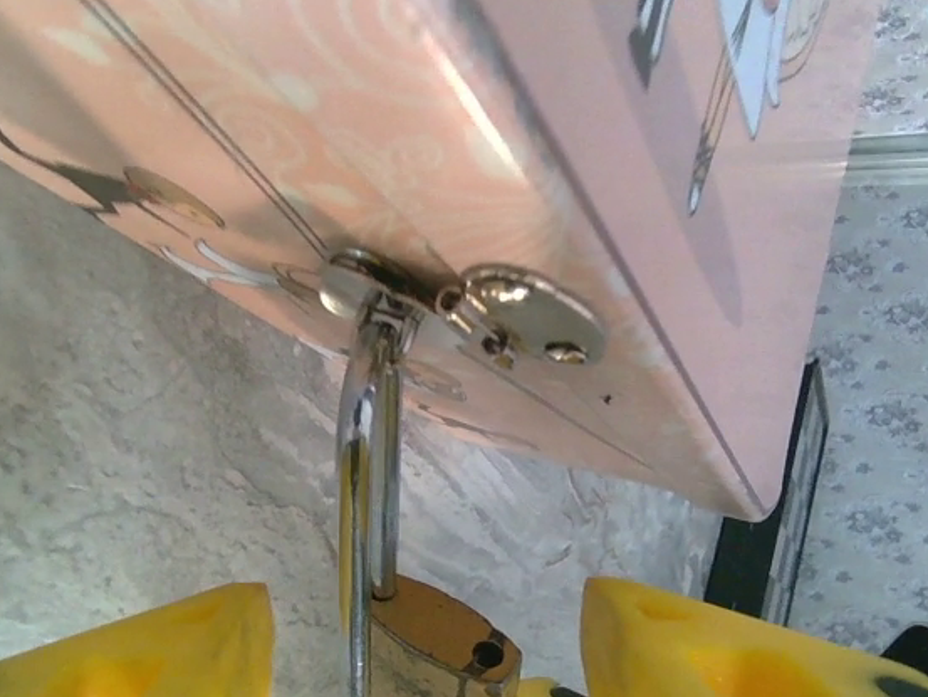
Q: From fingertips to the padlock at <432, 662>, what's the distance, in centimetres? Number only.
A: 1.2
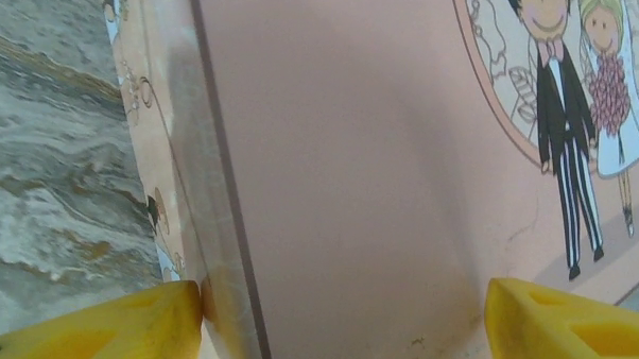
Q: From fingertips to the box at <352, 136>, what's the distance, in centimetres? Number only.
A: 3.9
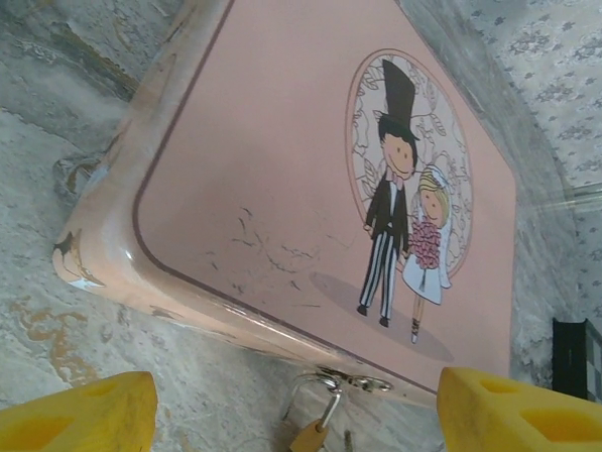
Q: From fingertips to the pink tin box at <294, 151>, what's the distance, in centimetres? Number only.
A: 8.1
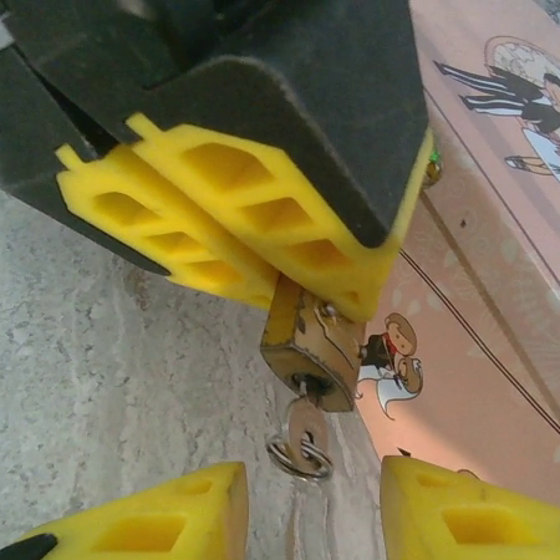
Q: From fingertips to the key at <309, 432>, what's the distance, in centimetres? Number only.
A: 1.0
